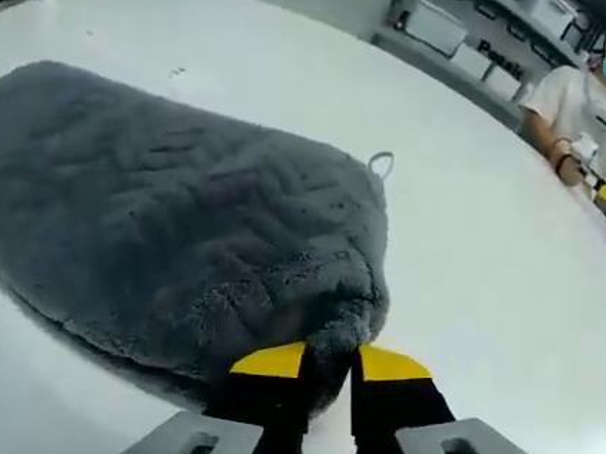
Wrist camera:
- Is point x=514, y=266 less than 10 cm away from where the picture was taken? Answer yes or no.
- no
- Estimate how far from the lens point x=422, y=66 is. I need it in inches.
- Roughly 78.2 in.
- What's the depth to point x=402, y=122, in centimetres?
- 38.5 cm, roughly.
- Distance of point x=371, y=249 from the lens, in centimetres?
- Estimated at 14.2 cm.
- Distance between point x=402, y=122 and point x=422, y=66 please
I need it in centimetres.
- Approximately 209.0 cm.
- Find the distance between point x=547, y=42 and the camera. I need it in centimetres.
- It's roughly 145.3 cm from the lens.
